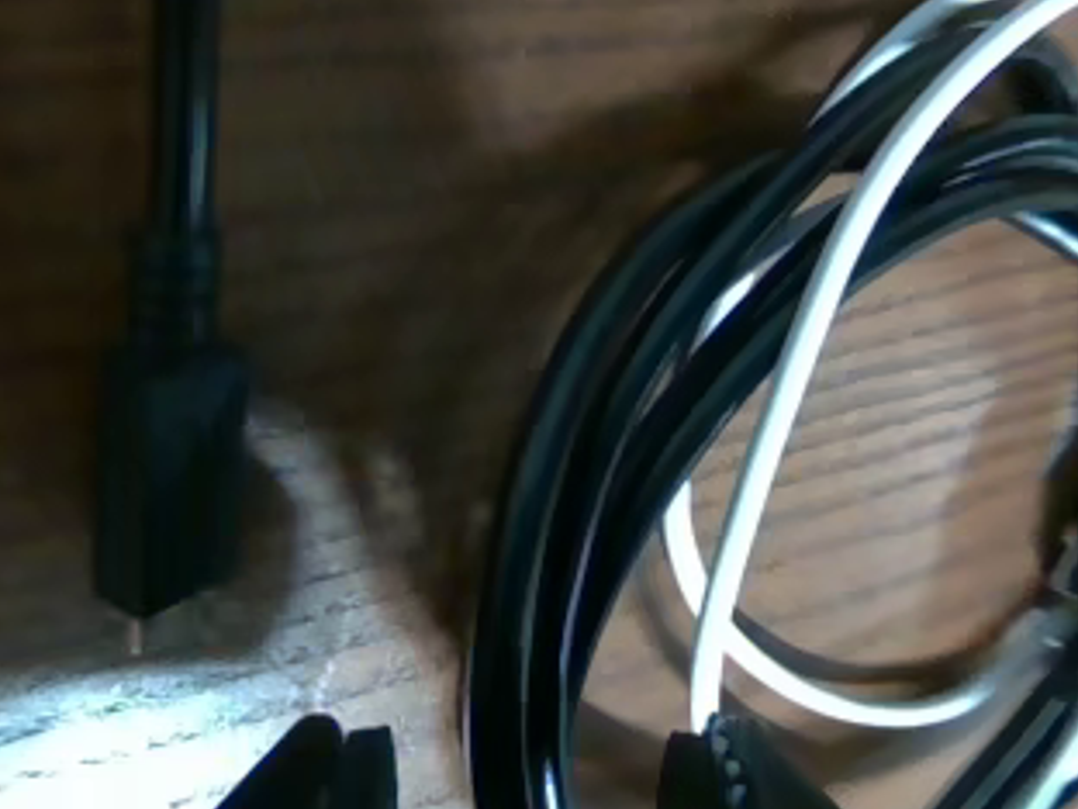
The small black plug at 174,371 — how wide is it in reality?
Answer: 1.1 cm
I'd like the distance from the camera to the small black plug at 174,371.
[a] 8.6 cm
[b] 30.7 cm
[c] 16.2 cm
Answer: [a]
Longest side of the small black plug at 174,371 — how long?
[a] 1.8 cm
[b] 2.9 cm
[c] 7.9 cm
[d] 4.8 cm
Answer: [b]
